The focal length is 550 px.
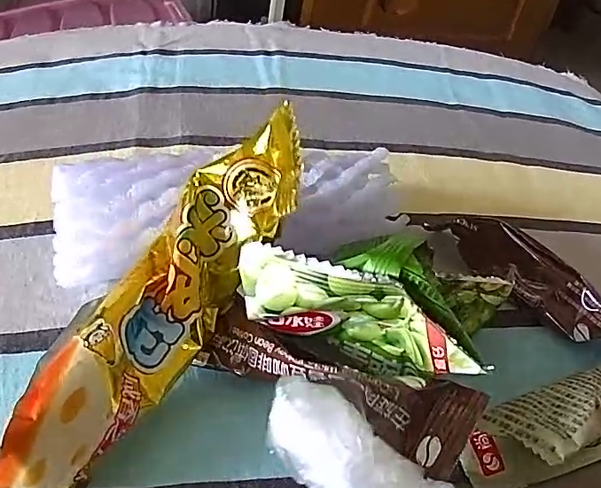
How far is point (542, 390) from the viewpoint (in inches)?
5.77

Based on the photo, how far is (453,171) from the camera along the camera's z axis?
243 mm

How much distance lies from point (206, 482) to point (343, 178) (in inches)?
3.86

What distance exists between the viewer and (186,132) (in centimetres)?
23.8

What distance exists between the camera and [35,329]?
0.494 feet

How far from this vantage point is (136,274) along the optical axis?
13.0cm

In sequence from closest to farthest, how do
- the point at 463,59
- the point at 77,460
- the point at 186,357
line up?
the point at 77,460 → the point at 186,357 → the point at 463,59

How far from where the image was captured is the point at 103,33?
0.320 m

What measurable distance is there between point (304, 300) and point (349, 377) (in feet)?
0.070

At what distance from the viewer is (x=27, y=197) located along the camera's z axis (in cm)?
19.6

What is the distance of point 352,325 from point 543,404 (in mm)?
64

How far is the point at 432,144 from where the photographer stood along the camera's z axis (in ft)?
0.850

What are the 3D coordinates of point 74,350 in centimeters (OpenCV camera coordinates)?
(-5.1, 2.2, 11.4)

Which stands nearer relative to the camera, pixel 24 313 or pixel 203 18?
pixel 24 313

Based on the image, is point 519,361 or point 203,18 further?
point 203,18

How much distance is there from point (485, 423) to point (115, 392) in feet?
0.322

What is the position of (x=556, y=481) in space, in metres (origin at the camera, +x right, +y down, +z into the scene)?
(0.073, 0.065, 0.132)

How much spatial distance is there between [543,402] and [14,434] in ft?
0.455

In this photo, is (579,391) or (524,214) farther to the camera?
(524,214)

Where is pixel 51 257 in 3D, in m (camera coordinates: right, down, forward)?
(-0.085, 0.001, 0.173)

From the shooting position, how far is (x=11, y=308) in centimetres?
15.5

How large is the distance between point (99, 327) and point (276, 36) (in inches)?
10.29

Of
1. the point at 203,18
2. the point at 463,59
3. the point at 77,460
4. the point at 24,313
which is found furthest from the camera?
the point at 203,18
